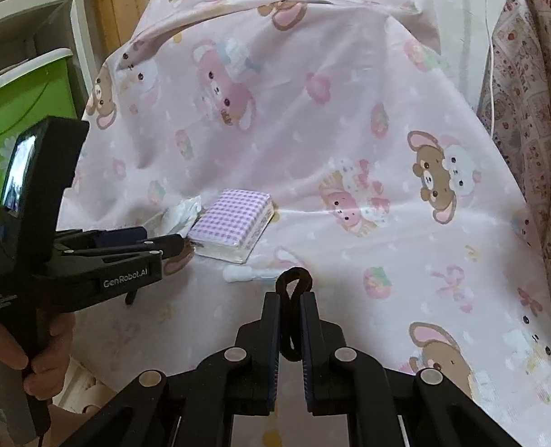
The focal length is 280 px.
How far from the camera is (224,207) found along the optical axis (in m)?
0.26

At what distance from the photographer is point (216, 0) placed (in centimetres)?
18.5

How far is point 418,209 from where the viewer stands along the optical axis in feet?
0.82

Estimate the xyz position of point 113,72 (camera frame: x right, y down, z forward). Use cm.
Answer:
(-18.3, -16.9, 24.0)

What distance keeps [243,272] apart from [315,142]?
0.13m

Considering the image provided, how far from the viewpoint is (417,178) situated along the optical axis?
0.25 metres

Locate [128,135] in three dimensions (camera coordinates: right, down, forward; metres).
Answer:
(-0.176, -0.105, 0.287)

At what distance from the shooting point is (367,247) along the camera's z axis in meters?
0.23

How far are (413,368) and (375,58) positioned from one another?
0.23 metres

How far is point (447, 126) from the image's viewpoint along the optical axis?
212 millimetres

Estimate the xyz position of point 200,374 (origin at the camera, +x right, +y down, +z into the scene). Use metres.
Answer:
(-0.020, 0.040, 0.065)

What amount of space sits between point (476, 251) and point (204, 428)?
0.25 m

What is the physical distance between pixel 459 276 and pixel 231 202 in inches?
8.39

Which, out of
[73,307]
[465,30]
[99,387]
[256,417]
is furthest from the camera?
[465,30]

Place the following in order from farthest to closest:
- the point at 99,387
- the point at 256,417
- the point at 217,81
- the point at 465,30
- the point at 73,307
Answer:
the point at 465,30
the point at 217,81
the point at 99,387
the point at 256,417
the point at 73,307

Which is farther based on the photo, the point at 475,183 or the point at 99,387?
the point at 475,183

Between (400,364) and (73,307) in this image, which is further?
(400,364)

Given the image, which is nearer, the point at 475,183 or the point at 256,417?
the point at 256,417

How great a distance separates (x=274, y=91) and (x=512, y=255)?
0.26m

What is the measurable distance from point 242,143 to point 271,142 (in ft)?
0.09

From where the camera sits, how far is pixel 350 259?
0.22 metres

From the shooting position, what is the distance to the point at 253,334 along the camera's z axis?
89 mm

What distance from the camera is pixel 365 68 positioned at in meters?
0.19
